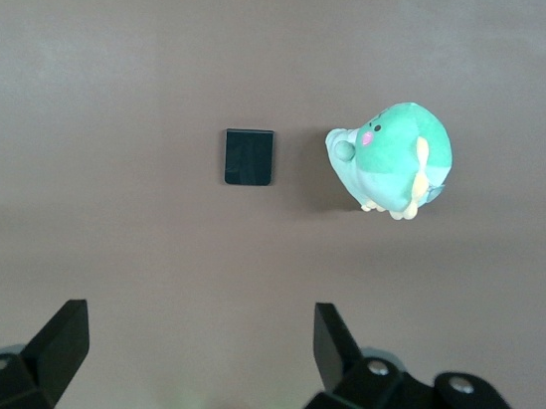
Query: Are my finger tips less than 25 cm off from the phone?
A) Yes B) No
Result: B)
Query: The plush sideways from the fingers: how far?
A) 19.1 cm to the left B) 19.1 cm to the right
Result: B)
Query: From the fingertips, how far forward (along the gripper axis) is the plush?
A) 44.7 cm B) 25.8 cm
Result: B)
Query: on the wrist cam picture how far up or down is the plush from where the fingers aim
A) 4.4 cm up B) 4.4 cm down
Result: A)
